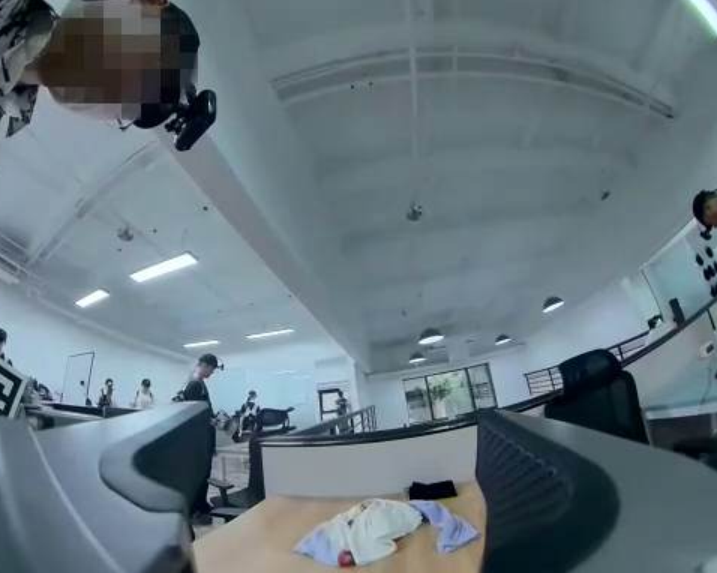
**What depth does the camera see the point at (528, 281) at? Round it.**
Depth: 5.3 metres.

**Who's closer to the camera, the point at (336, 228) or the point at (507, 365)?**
The point at (336, 228), by the look of it.

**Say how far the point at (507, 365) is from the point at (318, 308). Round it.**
My estimate is 6.6 metres.

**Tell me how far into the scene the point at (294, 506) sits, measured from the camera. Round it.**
About 0.7 metres from the camera.

